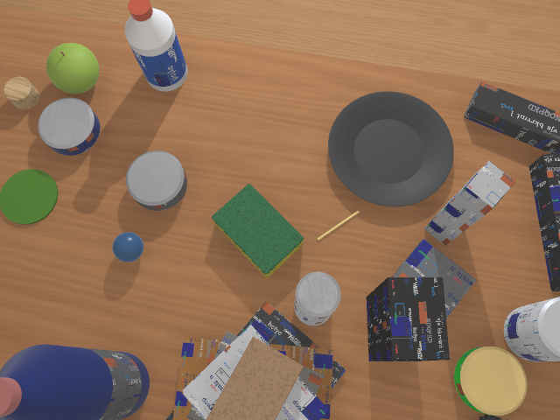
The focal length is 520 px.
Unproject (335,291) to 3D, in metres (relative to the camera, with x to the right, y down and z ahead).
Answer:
(0.064, 0.095, 0.605)

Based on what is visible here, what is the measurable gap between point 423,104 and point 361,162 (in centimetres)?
13.2

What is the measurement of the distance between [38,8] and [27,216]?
1490mm

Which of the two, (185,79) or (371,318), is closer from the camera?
(371,318)

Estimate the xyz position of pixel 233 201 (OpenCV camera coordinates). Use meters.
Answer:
(-0.066, -0.012, 0.739)

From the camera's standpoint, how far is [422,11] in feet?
6.280

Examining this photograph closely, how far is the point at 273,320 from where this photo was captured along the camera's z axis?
2.358ft

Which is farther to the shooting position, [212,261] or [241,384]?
[212,261]

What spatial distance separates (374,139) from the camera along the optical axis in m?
0.800

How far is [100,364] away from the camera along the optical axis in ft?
1.785

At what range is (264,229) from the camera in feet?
2.385

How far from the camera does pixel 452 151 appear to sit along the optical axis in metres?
0.777

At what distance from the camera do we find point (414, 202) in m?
0.755

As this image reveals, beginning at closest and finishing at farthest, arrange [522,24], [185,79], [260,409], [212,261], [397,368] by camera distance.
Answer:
[260,409] < [397,368] < [212,261] < [185,79] < [522,24]

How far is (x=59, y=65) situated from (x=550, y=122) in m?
0.729

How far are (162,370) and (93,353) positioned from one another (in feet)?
0.557

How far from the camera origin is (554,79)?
1826 millimetres
